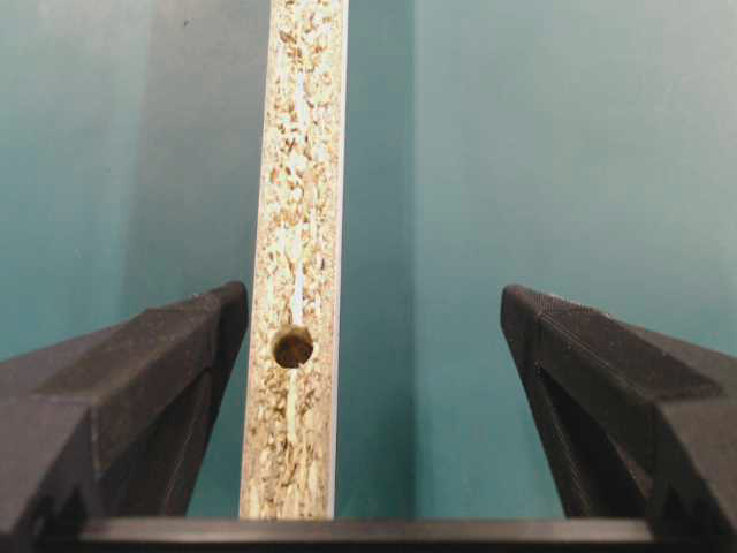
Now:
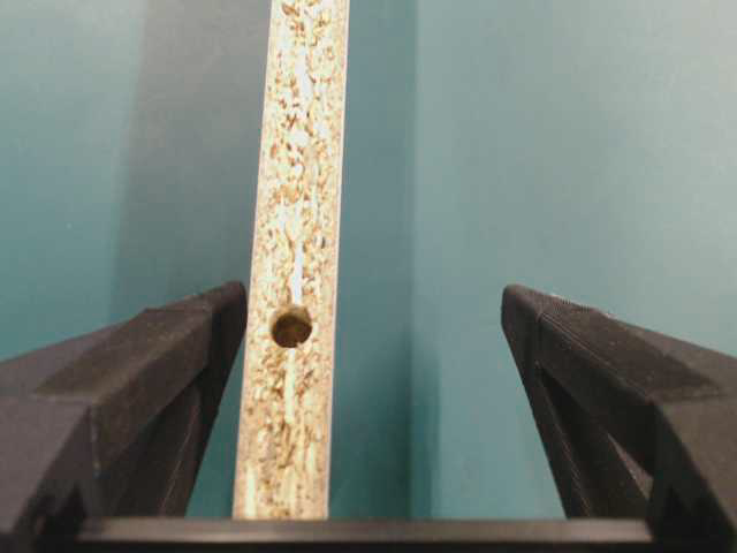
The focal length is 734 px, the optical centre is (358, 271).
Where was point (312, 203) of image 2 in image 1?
[311, 225]
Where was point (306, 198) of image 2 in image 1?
[306, 221]
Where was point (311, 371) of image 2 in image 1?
[312, 390]
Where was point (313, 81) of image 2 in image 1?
[311, 106]
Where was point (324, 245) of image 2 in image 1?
[323, 267]
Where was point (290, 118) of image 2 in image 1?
[289, 142]
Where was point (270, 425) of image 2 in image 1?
[272, 444]
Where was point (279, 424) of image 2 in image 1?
[281, 443]
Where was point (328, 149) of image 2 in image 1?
[326, 172]
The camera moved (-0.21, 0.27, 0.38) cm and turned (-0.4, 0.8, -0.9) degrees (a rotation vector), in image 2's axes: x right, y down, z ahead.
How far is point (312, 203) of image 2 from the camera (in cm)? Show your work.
In image 1: (311, 225)
Lens distortion: small
Corrected for the turn = (311, 225) rotated by (0.4, -0.8, 0.9) degrees = (301, 219)
Disparity in y = 219 - 203 = 16 px
Pixels from centre = 219 - 271 = -52 px
Depth = (focal length · move down - pixels from centre · move ahead) / disparity = (734 · 0.27 - (-52) · 0.38) / 16 = (198.18 - (-19.76)) / 16 = 217.94 / 16 = 13.6 cm
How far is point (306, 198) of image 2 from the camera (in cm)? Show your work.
In image 1: (306, 221)
Lens distortion: small
Corrected for the turn = (306, 221) rotated by (0.4, -0.8, 0.9) degrees = (296, 215)
Disparity in y = 215 - 198 = 17 px
Pixels from centre = 215 - 271 = -56 px
Depth = (focal length · move down - pixels from centre · move ahead) / disparity = (734 · 0.27 - (-56) · 0.38) / 17 = (198.18 - (-21.28)) / 17 = 219.46 / 17 = 12.9 cm
